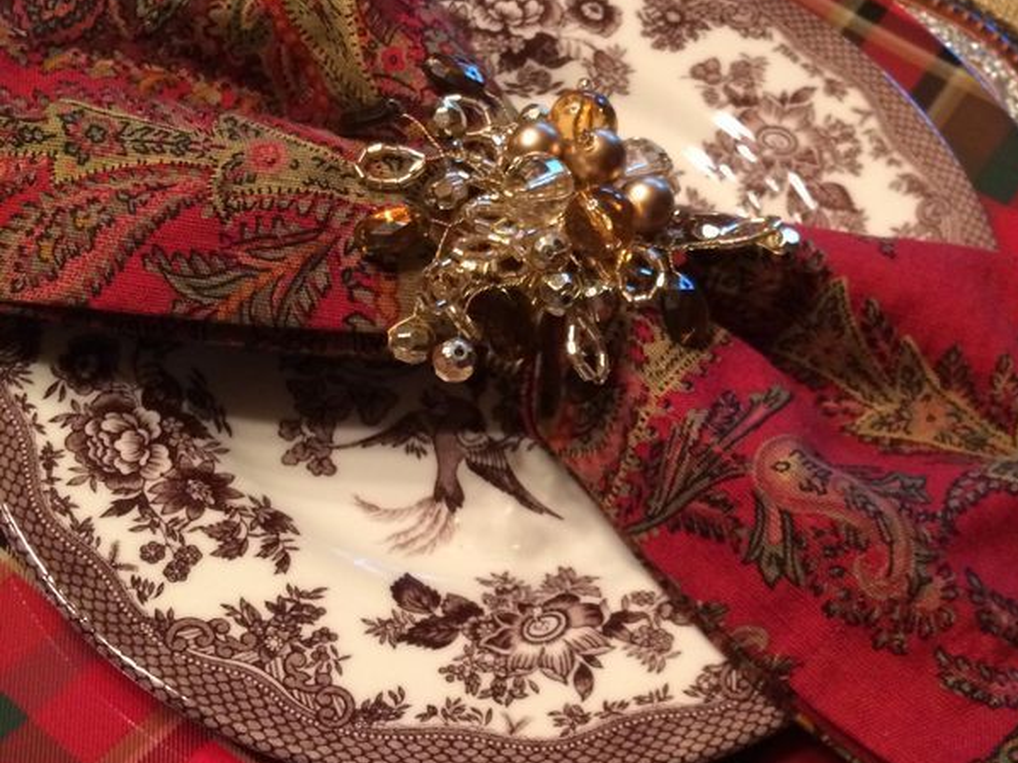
Along its longest axis, the gold beaded napkin ring at pixel (x=537, y=232) measures 0.081 metres.
The gold beaded napkin ring at pixel (x=537, y=232) lies at roughly 0.382 metres from the camera.
